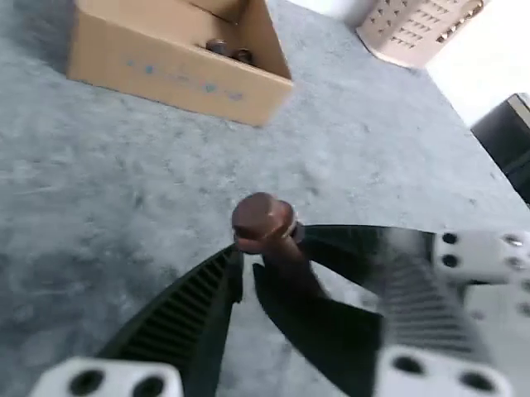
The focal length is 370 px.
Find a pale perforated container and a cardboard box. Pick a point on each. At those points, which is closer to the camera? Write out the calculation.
Pale perforated container: at (403, 32), depth ≈ 56.9 cm
Cardboard box: at (137, 47), depth ≈ 23.1 cm
Compare the depths: 23.1 < 56.9
Closer to the camera: cardboard box
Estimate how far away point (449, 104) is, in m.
0.64
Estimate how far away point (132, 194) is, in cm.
21.8
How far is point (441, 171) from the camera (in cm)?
46.7
